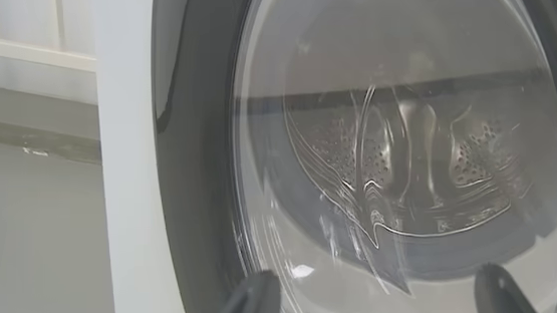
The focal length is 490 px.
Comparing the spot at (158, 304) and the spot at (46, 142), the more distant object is the spot at (46, 142).
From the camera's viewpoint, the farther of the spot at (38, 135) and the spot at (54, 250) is the spot at (38, 135).
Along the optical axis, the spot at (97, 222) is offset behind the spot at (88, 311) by 23.6 centimetres.
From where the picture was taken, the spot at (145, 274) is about 53.5 centimetres away.
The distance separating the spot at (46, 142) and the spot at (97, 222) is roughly 34.5 centimetres.
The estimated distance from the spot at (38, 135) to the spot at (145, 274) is 91.3 centimetres.
